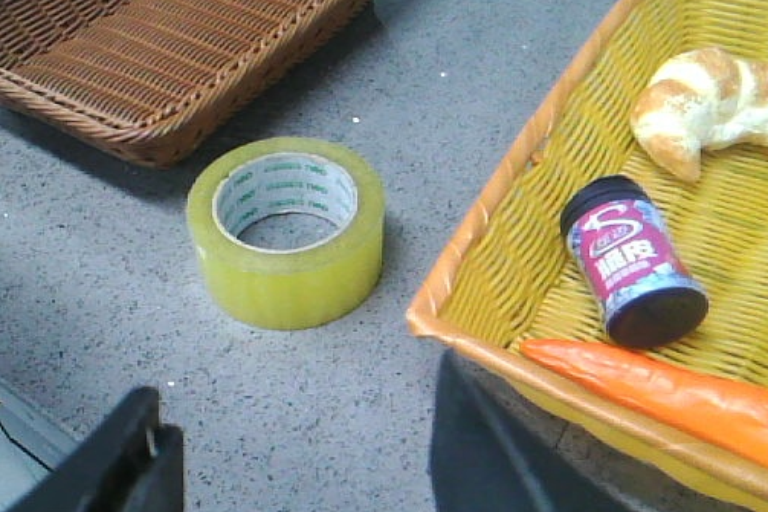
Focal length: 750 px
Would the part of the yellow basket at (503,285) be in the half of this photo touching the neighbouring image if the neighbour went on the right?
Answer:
yes
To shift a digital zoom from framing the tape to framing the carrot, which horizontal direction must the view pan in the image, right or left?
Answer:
right
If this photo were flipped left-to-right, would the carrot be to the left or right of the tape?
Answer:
left
